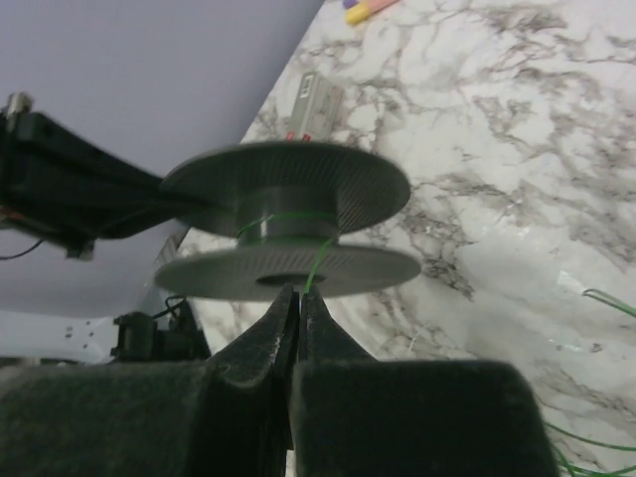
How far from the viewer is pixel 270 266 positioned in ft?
0.856

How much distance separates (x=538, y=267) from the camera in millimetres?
339

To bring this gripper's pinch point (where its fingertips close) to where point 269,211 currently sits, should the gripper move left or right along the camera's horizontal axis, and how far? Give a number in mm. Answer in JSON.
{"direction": "left", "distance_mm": 31}

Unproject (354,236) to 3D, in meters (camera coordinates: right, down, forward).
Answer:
(0.042, -0.007, 0.499)

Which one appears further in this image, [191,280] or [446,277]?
[446,277]

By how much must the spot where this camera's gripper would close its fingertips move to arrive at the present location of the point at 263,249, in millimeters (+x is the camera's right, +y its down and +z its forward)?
(-29, -14, 90)

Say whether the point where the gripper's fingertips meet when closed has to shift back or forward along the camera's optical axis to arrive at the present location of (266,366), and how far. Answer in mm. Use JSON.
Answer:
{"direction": "back", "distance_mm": 75}

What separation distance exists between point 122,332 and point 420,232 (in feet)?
1.555

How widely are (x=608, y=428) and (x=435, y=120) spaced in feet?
1.098

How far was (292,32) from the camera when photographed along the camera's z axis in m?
0.734

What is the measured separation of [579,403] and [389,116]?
0.373 metres

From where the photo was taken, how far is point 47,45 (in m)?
0.585

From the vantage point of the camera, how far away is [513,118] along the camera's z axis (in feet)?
1.271

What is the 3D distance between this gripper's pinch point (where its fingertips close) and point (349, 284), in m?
0.171

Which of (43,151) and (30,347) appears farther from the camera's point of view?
(30,347)

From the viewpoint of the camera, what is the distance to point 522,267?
348 mm

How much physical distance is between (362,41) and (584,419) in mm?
542

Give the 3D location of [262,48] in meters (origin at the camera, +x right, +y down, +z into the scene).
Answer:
(-0.110, -0.363, 0.728)

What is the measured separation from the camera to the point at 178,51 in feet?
2.191

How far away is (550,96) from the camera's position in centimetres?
36.6

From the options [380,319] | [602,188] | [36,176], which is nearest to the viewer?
[36,176]

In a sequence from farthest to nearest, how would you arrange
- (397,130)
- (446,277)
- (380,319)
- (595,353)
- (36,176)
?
(397,130)
(380,319)
(446,277)
(595,353)
(36,176)

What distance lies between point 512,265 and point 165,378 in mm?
372

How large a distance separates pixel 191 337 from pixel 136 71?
0.471 meters

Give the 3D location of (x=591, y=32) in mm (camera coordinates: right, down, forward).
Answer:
(249, -193, 355)

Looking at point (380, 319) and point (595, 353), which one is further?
point (380, 319)

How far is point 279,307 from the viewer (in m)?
0.113
